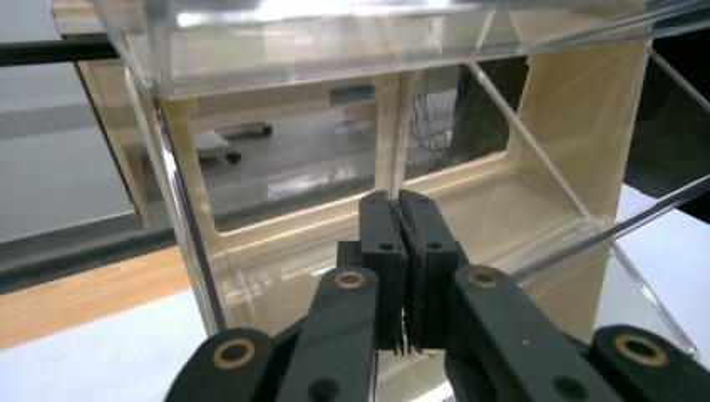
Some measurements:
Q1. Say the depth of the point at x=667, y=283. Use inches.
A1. Around 15.0 in.

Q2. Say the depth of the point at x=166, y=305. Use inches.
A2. Around 13.2 in.

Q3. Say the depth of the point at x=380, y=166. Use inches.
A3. Around 9.8 in.

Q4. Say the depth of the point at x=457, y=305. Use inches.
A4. Around 2.7 in.

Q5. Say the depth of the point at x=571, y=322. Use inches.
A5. Around 11.3 in.

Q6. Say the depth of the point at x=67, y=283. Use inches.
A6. Around 14.8 in.

